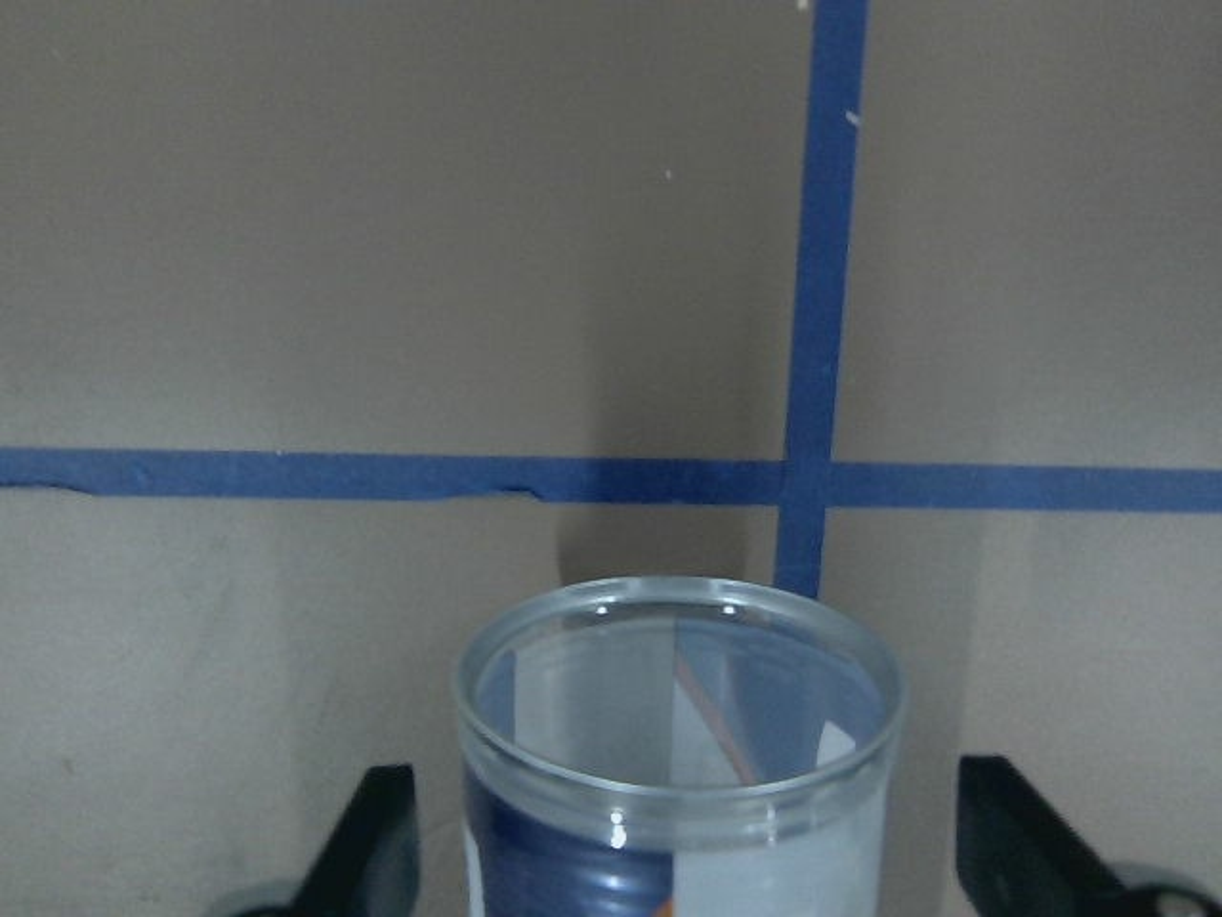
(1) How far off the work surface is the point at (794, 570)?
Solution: 0.0 cm
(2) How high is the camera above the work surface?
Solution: 17.7 cm
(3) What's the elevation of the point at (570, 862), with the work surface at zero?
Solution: 7.2 cm
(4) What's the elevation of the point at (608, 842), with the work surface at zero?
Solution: 7.4 cm
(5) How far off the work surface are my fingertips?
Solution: 3.6 cm
